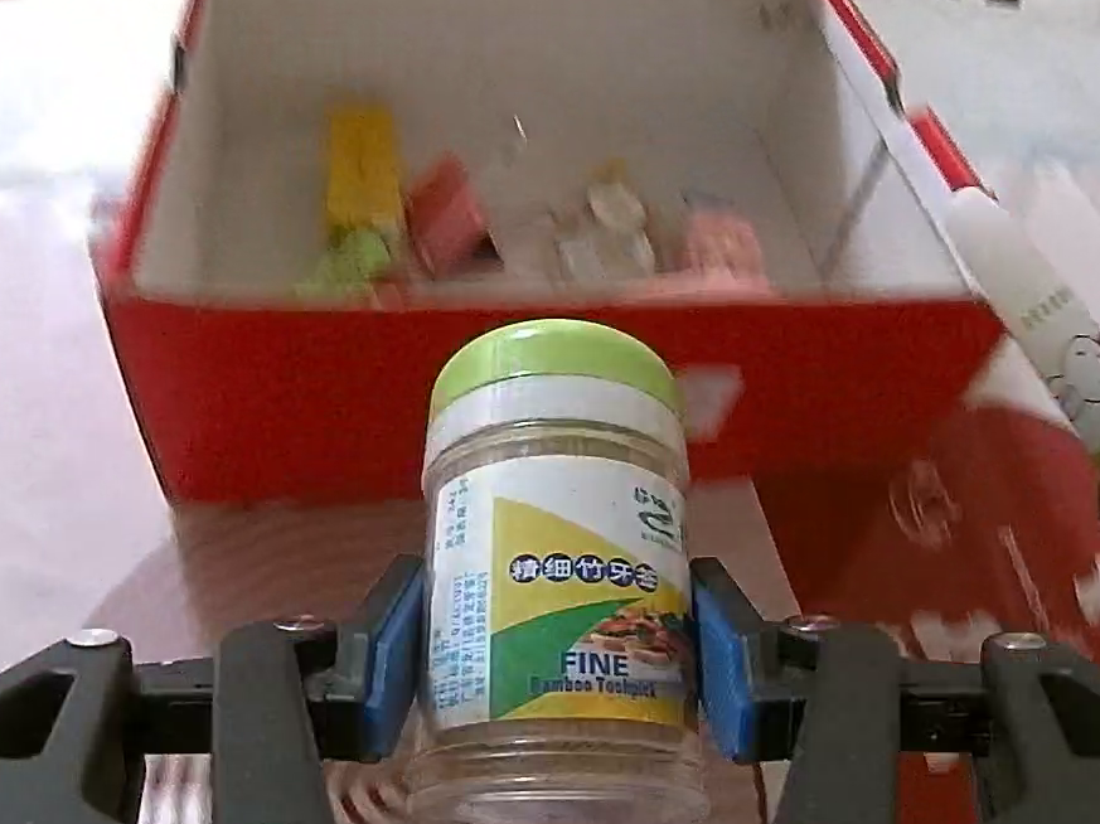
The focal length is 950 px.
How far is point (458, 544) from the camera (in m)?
0.14
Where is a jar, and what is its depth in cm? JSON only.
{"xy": [555, 692], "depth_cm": 11.7}
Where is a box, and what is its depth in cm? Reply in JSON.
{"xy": [716, 72], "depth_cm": 44.1}
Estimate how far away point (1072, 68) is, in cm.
63.5
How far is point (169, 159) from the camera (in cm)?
27.4
